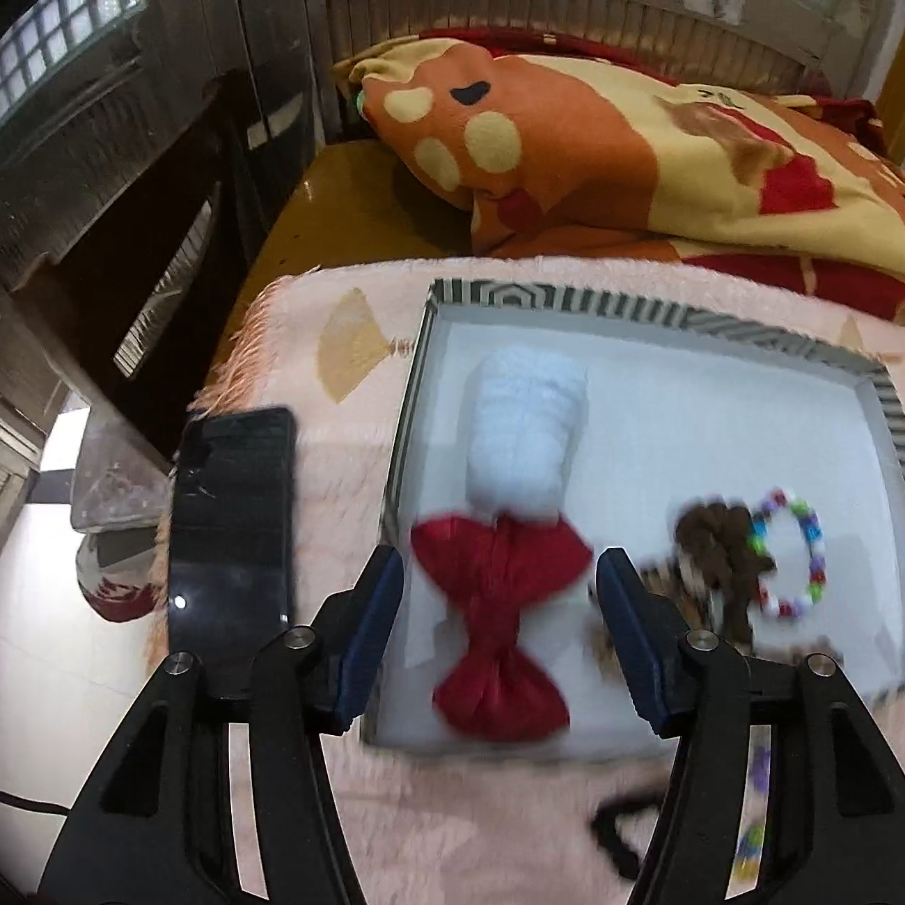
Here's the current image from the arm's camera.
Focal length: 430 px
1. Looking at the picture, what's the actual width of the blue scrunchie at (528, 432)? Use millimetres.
about 44 mm
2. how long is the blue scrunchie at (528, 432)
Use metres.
about 0.07 m
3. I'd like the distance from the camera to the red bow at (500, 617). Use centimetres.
about 16 cm
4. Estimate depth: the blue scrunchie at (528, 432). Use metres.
about 0.17 m
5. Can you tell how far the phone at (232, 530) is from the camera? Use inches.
about 7 in
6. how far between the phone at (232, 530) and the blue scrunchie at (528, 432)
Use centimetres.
about 15 cm
